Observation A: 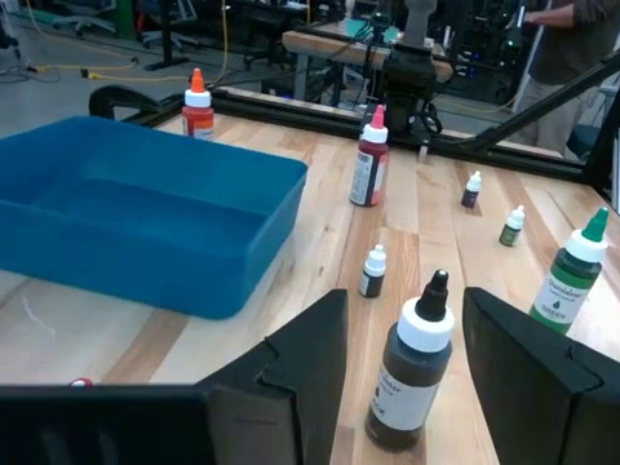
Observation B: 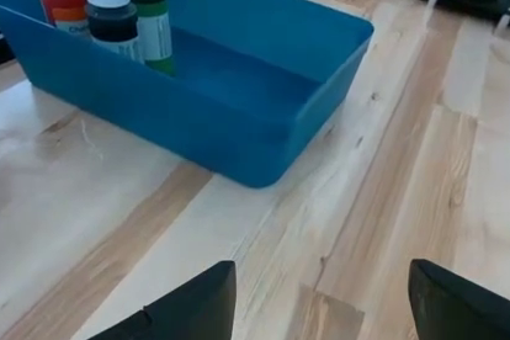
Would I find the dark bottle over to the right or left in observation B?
Left.

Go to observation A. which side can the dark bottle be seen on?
Right.

